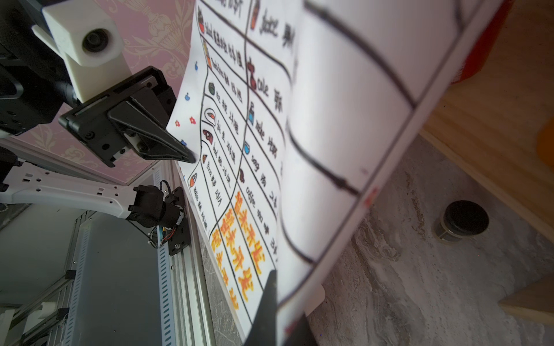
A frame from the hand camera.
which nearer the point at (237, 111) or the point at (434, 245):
the point at (237, 111)
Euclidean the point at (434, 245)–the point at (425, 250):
1.6 centimeters
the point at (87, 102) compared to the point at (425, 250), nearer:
the point at (87, 102)
